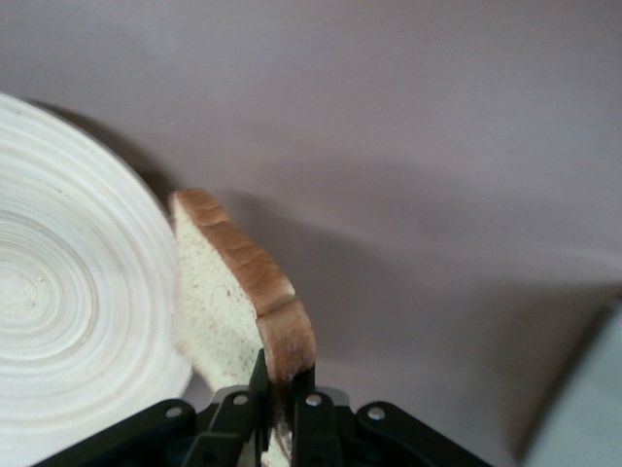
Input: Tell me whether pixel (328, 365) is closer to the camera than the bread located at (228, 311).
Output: No.
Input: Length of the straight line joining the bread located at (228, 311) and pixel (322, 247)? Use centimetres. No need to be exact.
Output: About 14 centimetres.
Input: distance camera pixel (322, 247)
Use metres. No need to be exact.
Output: About 0.30 metres.
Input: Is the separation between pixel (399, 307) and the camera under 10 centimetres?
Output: No.
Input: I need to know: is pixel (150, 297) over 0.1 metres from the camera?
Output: Yes.
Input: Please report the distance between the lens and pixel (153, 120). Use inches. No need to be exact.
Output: About 10 inches.
